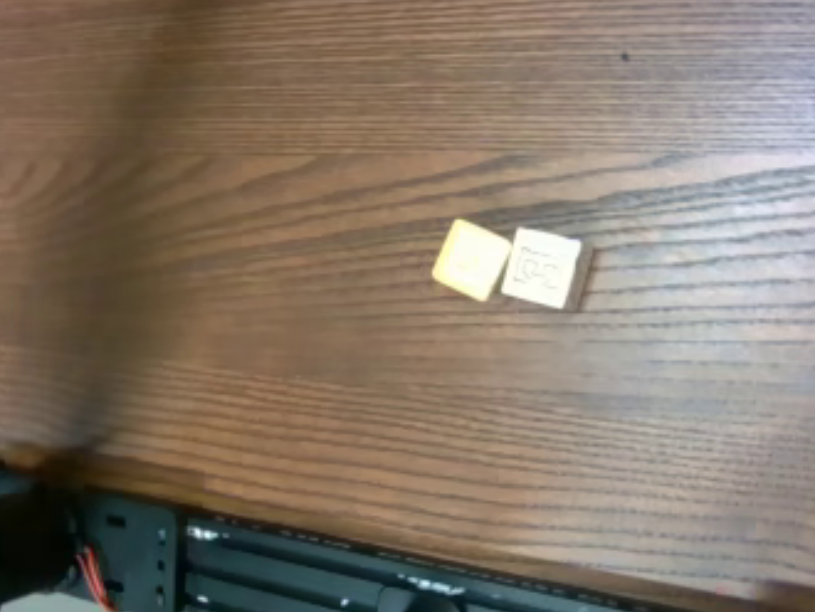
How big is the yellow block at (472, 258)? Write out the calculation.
Real size ≈ 2.9 cm
Edges: (459, 289), (485, 230)
Size in the image = √((485 - 459)² + (289 - 230)²) = 64 px
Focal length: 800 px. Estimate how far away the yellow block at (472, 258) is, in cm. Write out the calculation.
Distance from the camera = focal length · real size / size in the image = 800 · 2.9 / 64 = 36.2 cm
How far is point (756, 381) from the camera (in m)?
0.35
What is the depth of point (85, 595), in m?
0.49
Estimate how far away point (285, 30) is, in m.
0.43
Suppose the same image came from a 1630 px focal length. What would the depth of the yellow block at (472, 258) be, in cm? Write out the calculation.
Distance from the camera = focal length · real size / size in the image = 1630 · 2.9 / 64 = 73.9 cm
